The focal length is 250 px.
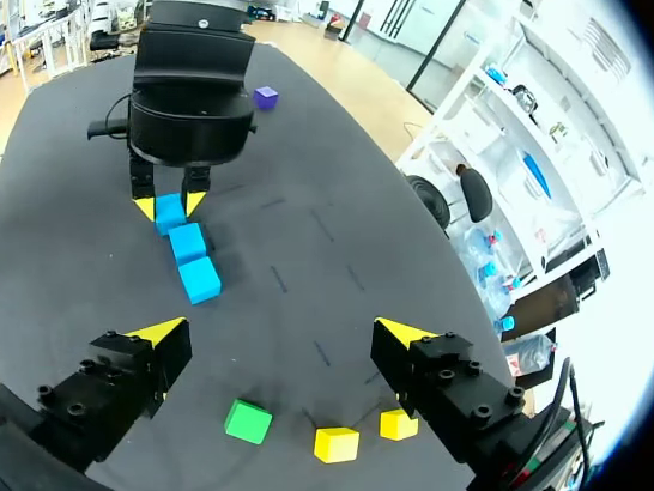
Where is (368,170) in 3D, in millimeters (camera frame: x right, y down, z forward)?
(70, -121, 400)

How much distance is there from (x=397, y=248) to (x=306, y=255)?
13.7 centimetres

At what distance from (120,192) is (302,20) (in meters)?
5.13

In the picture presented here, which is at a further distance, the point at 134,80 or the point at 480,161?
the point at 480,161

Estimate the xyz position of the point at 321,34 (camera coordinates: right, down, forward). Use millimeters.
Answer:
(60, -3411, 3056)

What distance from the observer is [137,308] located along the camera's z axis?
0.599 feet

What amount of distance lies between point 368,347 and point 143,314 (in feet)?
0.77

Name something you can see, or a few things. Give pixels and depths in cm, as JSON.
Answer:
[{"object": "purple cube", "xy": [267, 98], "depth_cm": 35.6}, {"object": "green cube", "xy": [247, 422], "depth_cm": 15.7}]

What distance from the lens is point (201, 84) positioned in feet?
0.34

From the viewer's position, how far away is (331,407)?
0.22m

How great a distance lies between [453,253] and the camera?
399 millimetres

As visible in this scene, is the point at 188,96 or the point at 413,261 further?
the point at 413,261

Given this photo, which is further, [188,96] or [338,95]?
[338,95]

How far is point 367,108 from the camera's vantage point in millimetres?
2096

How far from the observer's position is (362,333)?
268 mm

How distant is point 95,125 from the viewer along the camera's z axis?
102mm

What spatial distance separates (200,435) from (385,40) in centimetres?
410.8

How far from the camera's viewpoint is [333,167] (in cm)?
37.2
